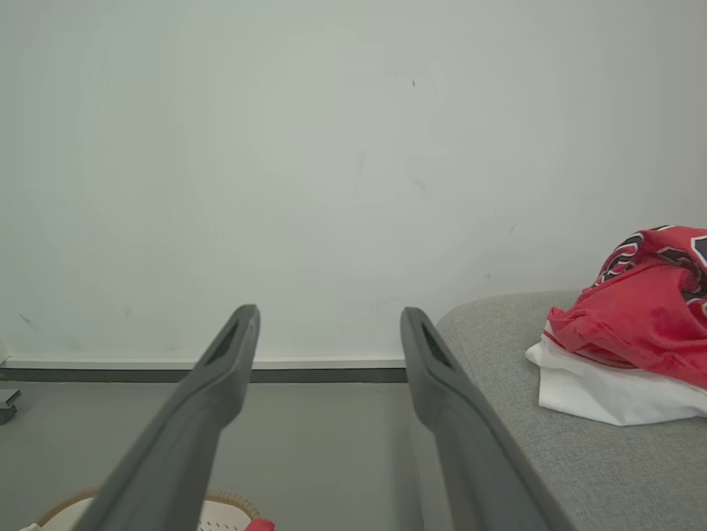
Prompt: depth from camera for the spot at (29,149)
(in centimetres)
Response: Roughly 63.2 cm.

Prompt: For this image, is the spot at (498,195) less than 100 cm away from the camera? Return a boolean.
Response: True

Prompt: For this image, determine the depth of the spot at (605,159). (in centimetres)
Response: Roughly 61.7 cm.

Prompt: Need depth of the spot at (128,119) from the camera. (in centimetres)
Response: Roughly 61.2 cm.

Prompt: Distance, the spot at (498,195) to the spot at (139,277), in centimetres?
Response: Roughly 71.9 cm.

